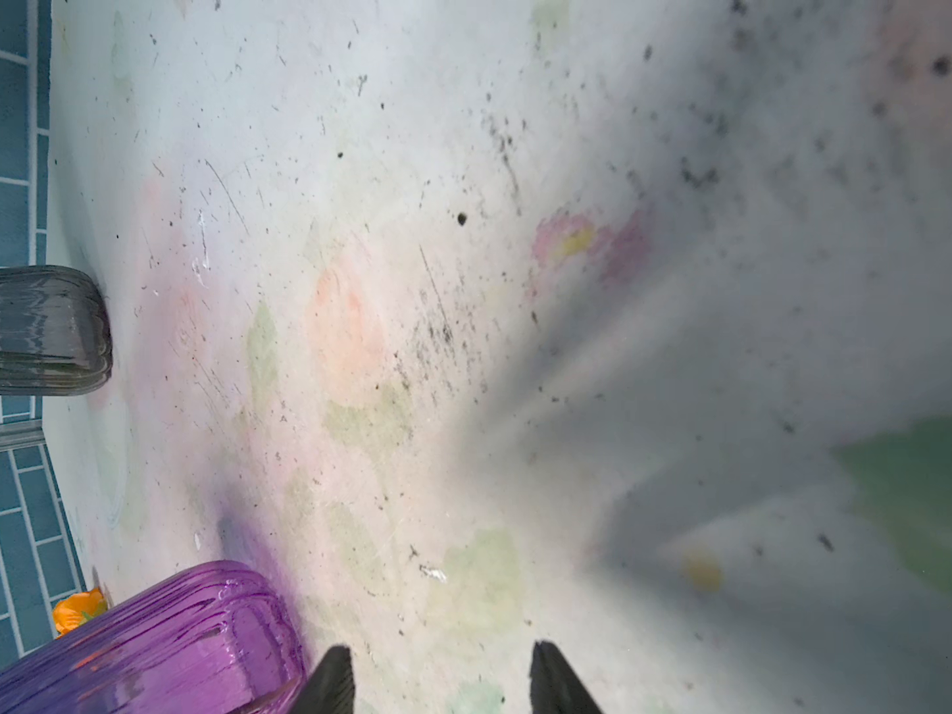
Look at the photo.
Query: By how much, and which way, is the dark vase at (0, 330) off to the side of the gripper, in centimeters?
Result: left by 34 centimetres
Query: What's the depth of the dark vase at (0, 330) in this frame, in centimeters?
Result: roughly 35 centimetres
